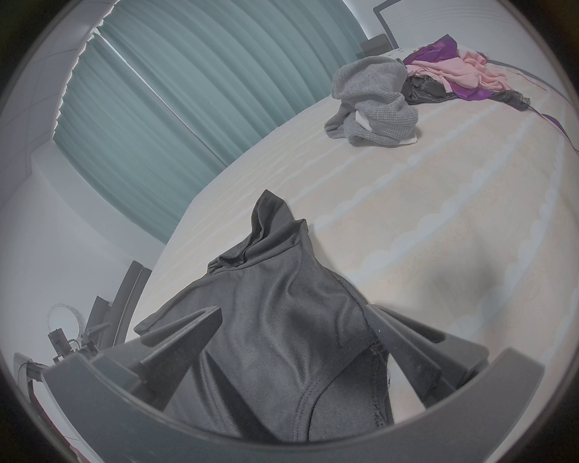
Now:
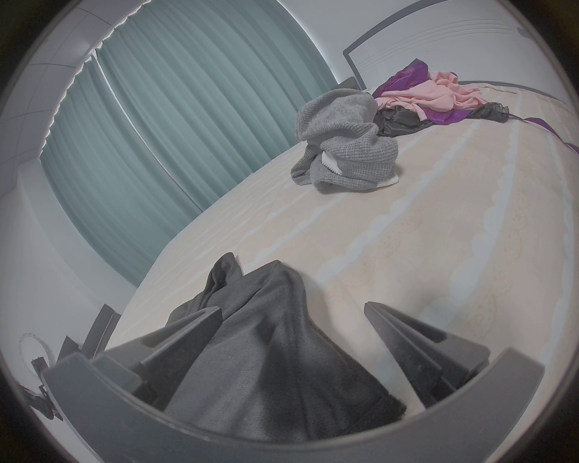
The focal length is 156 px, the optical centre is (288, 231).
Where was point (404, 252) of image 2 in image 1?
[412, 187]
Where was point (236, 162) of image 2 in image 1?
[260, 117]
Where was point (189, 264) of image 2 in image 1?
[230, 207]
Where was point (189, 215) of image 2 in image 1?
[213, 171]
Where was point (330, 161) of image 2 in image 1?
[363, 119]
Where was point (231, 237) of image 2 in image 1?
[271, 181]
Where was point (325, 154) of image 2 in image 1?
[358, 113]
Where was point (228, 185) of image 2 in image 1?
[251, 140]
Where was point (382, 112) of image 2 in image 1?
[412, 79]
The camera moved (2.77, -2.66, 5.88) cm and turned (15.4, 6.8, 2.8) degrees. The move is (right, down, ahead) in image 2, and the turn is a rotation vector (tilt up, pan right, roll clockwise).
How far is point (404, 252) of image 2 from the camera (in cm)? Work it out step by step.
Match in image 1: (412, 187)
Lens distortion: too large to triangulate
Depth ≈ 9.1 cm
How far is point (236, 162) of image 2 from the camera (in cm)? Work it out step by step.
Match in image 1: (260, 117)
Lens distortion: too large to triangulate
Depth ≈ 124.9 cm
